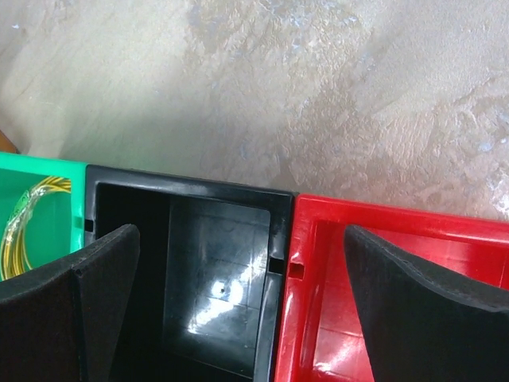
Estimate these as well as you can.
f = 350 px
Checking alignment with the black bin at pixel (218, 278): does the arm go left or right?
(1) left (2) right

1

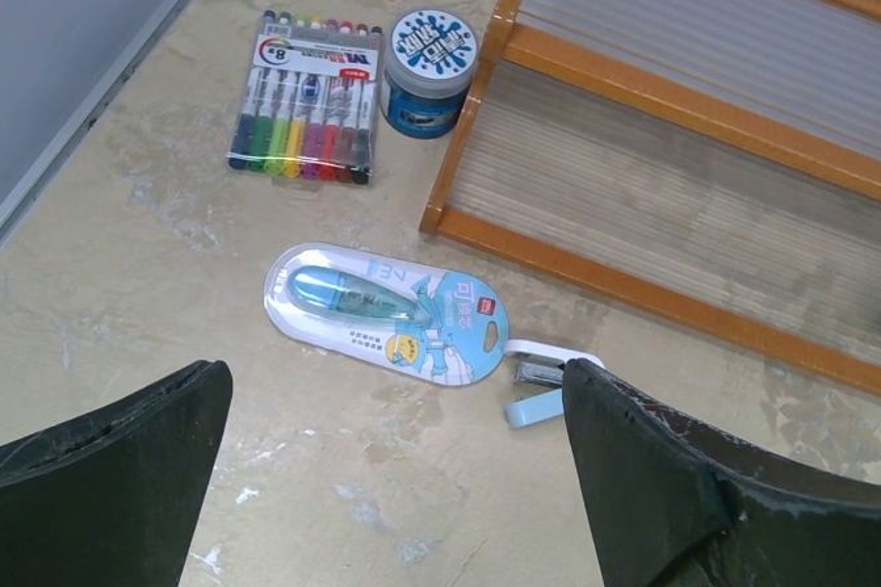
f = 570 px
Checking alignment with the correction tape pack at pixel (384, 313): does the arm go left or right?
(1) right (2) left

2

